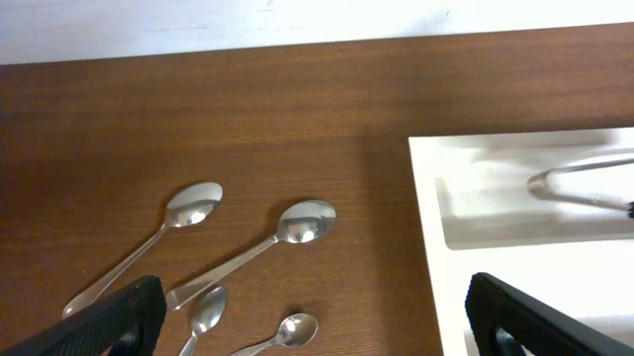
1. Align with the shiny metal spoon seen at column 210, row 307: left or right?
To grasp the shiny metal spoon seen at column 210, row 307, the jaws have to slide left.
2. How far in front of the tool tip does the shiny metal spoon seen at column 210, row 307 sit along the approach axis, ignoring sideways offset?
The remaining forward travel before the fingers are even with the shiny metal spoon seen at column 210, row 307 is 149 mm.
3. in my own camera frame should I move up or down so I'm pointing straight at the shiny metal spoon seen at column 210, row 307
To aim directly at the shiny metal spoon seen at column 210, row 307, the end effector must shift, in its own camera frame, down.
